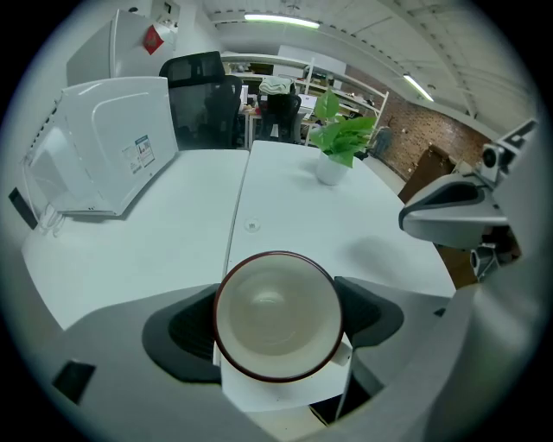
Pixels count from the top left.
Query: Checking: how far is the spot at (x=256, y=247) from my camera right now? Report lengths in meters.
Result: 0.204 meters.
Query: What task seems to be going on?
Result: Holding or moving a cup
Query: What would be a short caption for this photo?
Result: Gripper view of a white office table
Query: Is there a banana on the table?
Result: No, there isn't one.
